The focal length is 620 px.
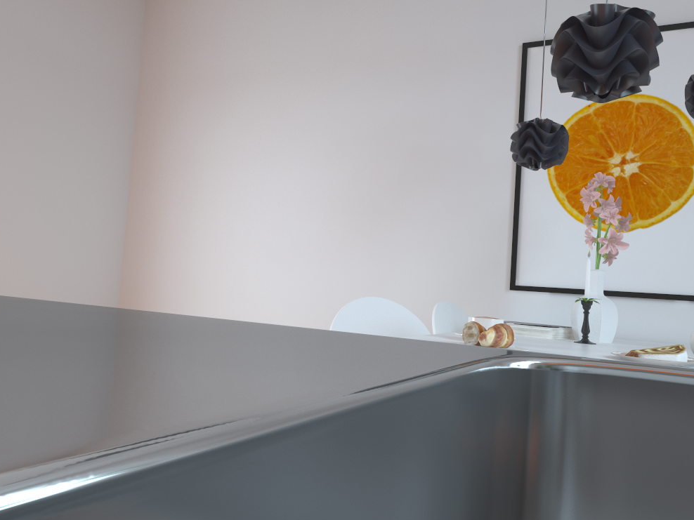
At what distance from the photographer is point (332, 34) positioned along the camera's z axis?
3110 millimetres

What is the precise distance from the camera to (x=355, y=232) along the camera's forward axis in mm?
2968

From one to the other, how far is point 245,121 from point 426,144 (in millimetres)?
1052

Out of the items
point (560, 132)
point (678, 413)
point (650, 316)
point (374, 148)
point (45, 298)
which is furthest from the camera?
point (45, 298)

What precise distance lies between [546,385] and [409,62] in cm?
287

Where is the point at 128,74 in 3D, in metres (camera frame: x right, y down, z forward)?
(-1.29, -1.10, 3.64)

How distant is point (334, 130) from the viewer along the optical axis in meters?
3.06

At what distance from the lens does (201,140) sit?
3.45 metres

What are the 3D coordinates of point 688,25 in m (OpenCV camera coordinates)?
(1.29, -0.89, 2.37)

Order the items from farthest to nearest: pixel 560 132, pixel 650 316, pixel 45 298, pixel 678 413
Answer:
pixel 45 298 → pixel 650 316 → pixel 560 132 → pixel 678 413

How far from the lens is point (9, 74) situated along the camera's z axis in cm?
298

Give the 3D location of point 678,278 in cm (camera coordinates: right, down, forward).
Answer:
(123, 7, 233)

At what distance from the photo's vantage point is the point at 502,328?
4.80 ft

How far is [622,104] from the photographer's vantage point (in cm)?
246

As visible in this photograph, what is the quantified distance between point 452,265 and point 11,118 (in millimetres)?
2238

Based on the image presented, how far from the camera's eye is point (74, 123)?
131 inches

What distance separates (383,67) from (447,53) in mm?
319

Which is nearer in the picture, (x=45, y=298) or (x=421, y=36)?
(x=421, y=36)

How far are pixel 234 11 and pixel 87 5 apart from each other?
81 centimetres

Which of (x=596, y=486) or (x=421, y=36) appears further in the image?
(x=421, y=36)

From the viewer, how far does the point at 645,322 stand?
2.38 m

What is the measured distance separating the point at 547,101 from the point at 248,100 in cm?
156

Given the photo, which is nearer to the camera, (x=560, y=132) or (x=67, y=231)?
(x=560, y=132)
